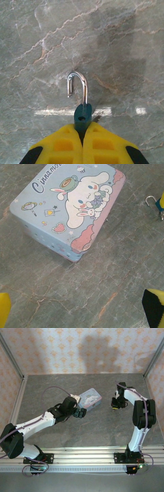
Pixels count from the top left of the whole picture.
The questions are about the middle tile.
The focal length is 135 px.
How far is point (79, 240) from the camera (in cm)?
18.5
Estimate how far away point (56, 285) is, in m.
0.232
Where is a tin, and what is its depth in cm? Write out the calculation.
Position in the image: (69, 208)
Endpoints: (32, 179), (104, 221)
Apparent span = √((104 - 32)² + (221 - 179)²) = 83 px
Real span ≈ 12.8 cm
Distance from the camera = focal length · real span / apparent span = 135 · 12.8 / 83 = 20.8 cm
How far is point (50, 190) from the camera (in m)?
0.205
